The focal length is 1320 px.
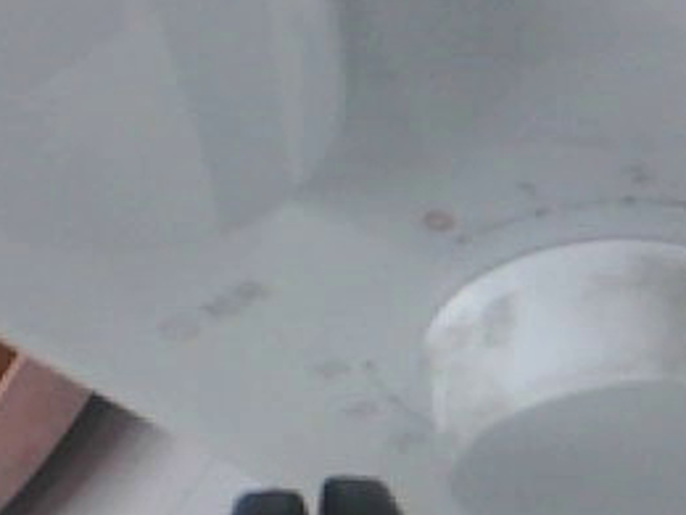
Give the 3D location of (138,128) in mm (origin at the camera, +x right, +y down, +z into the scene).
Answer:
(-15, -9, 95)

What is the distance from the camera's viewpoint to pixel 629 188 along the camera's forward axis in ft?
0.405

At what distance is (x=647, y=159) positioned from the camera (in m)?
0.121

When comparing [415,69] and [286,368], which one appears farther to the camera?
[286,368]

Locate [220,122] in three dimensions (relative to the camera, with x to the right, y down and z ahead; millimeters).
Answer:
(-9, -10, 95)

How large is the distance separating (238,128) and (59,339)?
0.052 meters

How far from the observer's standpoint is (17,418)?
0.941ft

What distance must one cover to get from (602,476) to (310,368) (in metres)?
0.033

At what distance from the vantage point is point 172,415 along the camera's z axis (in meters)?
0.153

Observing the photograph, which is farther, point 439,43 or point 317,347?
point 317,347

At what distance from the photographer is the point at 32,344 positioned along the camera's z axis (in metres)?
0.137

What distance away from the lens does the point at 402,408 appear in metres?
0.152

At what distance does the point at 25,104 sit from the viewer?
92 millimetres

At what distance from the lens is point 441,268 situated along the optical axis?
0.132m

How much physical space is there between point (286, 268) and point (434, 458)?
0.042 metres

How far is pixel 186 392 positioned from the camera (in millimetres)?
149

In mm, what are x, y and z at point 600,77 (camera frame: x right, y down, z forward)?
(22, -15, 112)

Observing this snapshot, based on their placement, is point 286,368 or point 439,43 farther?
point 286,368

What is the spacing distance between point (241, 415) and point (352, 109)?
53 mm

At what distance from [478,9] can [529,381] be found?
0.128 ft
